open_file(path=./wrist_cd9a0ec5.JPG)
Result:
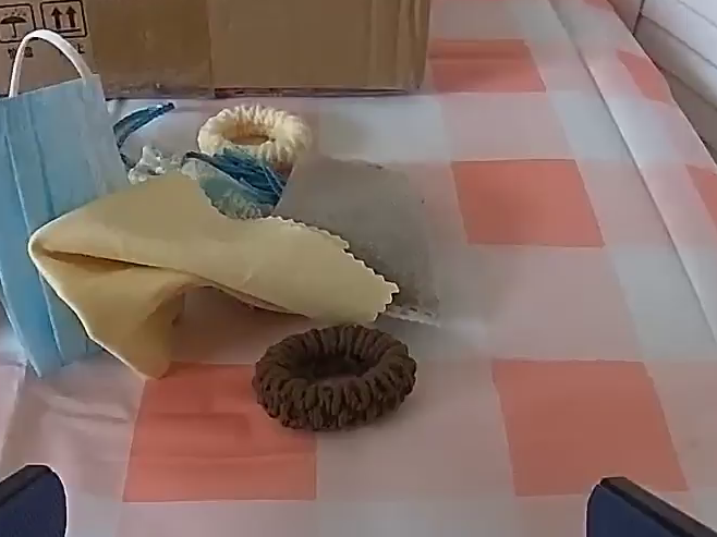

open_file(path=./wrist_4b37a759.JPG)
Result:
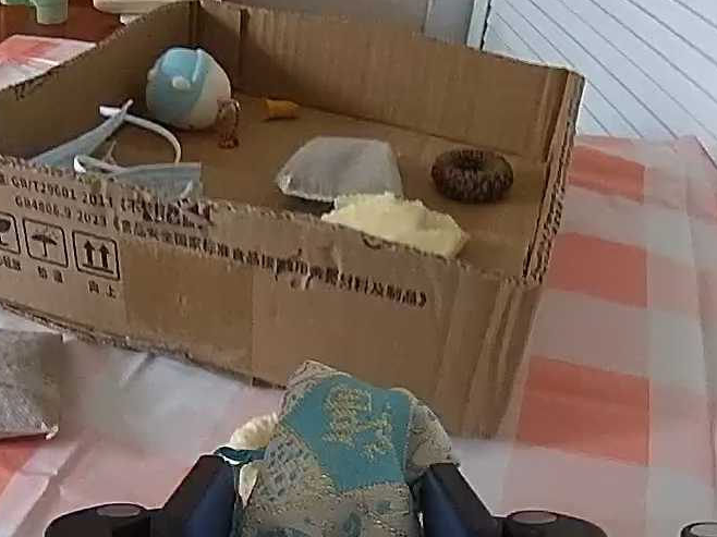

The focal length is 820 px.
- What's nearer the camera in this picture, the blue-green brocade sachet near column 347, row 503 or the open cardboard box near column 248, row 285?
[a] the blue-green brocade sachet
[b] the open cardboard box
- a
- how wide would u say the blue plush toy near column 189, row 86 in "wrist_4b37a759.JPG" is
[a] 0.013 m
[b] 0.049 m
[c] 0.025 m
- b
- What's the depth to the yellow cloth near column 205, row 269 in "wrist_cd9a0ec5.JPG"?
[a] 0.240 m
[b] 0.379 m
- a
